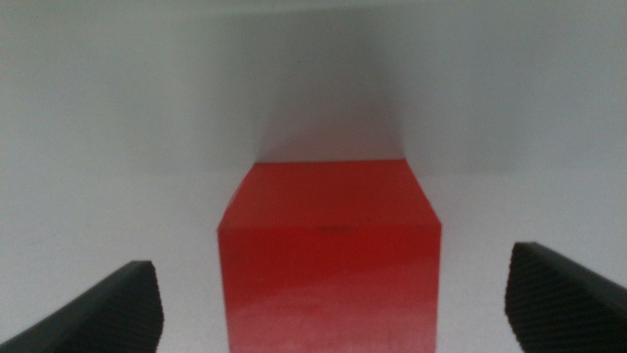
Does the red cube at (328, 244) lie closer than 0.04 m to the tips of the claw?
Yes.
